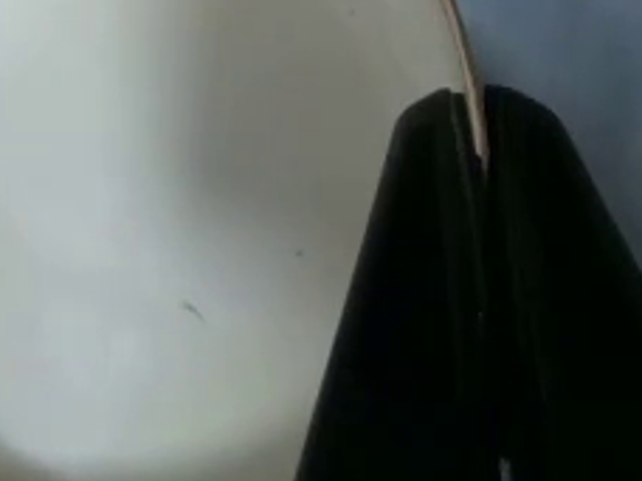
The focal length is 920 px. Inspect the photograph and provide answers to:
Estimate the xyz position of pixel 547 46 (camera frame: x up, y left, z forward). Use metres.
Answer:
(0.154, -0.180, 0.703)

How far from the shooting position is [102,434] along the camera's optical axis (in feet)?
0.623

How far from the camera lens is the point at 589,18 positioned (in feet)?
2.246

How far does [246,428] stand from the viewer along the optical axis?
18.2 centimetres

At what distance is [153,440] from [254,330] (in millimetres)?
30

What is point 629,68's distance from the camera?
68.4 cm

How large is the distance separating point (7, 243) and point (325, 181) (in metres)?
0.068

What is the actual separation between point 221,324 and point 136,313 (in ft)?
0.058

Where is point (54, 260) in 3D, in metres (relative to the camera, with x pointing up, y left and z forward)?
(-0.003, 0.053, 0.190)

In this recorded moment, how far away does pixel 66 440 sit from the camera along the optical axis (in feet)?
0.626

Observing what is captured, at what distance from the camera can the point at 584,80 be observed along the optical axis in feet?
2.292

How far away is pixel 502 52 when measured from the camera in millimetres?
716

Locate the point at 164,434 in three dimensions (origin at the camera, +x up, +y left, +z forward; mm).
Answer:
(-37, 30, 187)

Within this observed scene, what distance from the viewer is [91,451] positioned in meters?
0.190

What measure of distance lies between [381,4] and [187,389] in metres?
0.085

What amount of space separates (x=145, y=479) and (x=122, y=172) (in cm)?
6.0

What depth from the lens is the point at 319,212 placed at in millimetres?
171
